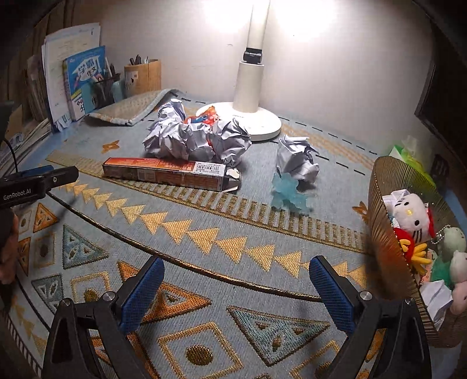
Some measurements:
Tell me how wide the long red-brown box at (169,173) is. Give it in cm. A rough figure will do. 3
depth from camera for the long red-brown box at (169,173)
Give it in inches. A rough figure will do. 7
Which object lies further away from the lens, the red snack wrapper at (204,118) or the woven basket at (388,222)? red snack wrapper
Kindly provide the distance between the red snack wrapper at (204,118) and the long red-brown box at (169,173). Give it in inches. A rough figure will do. 4
